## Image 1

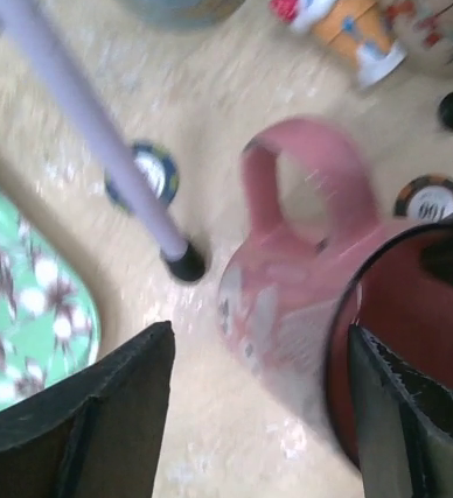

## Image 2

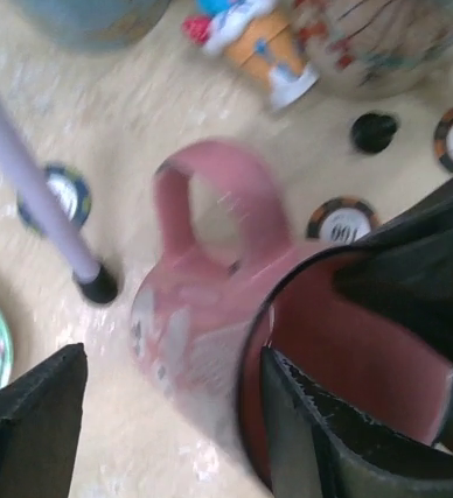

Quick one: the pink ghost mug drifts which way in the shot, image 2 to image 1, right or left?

right

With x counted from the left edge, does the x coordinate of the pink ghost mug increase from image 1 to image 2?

no

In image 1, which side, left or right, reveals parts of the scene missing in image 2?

left

